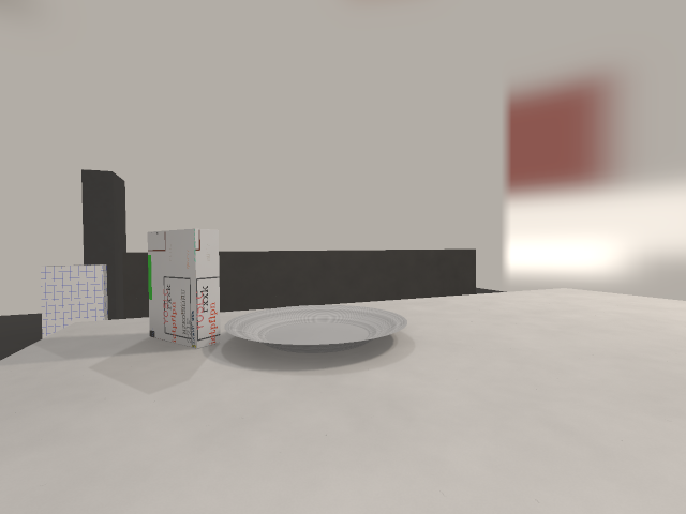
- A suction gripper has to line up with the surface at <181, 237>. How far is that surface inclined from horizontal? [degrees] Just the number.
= 90
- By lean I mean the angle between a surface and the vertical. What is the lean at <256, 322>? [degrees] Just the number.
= 68
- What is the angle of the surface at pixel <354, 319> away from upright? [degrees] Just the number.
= 70
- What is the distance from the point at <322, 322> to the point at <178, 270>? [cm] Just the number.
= 19.7
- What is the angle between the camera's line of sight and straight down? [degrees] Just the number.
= 89
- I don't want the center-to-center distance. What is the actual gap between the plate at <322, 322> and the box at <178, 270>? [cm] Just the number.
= 0.6
